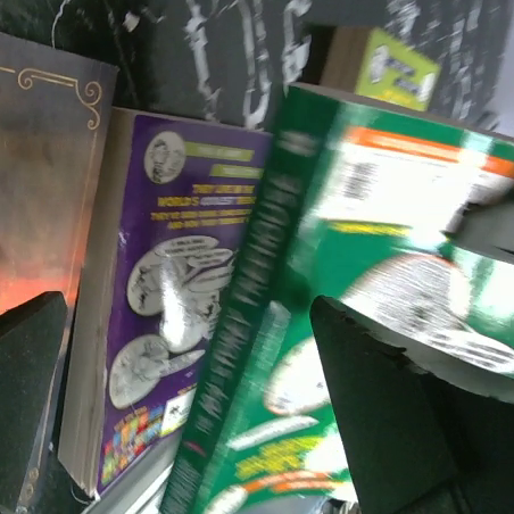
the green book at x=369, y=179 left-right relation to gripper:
right
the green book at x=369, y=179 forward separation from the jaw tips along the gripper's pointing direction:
1.8 centimeters
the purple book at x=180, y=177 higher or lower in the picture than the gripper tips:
higher
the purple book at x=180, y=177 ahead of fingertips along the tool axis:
7.5 centimeters
